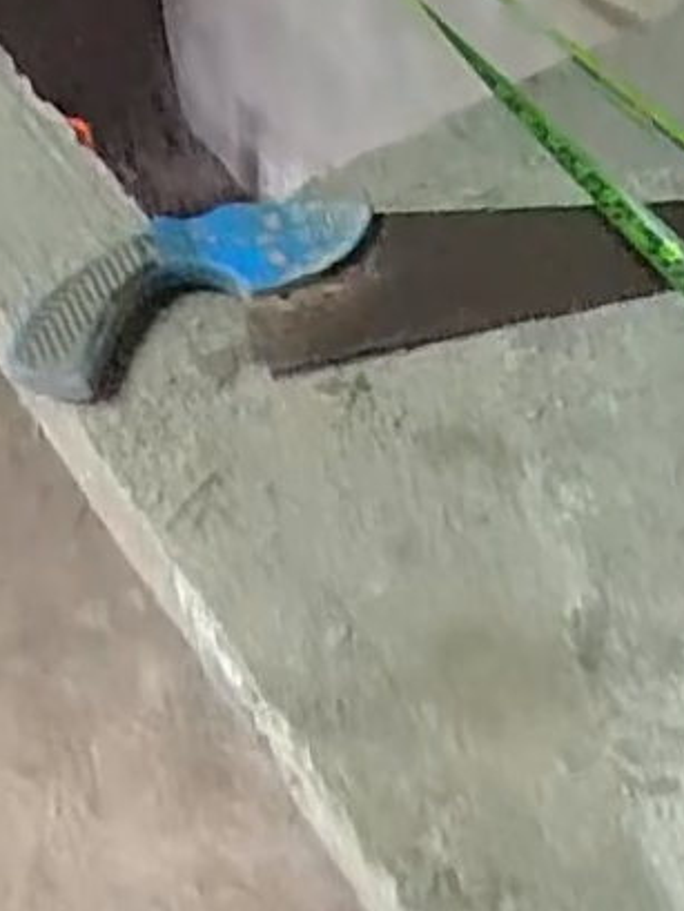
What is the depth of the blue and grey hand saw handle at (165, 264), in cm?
63.6
